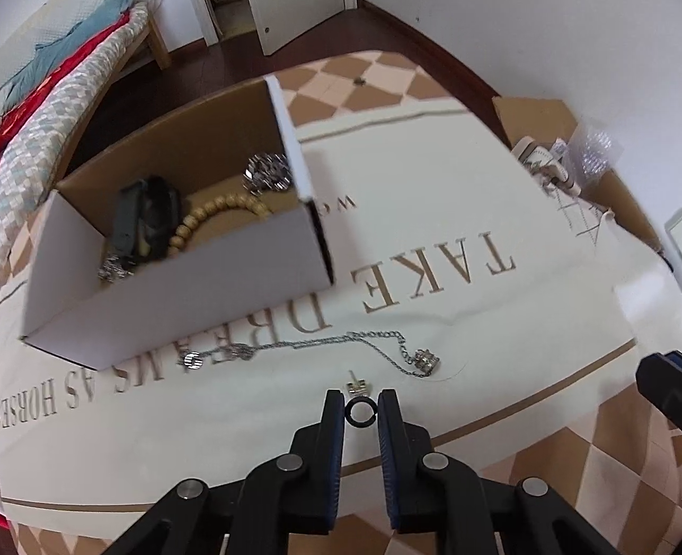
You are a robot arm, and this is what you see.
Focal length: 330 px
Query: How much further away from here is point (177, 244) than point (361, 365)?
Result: 4.1 cm
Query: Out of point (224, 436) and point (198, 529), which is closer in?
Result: point (198, 529)
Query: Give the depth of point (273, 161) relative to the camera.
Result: 22.0 cm
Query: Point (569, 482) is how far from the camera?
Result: 11.6 cm
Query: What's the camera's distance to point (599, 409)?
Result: 13.1 cm
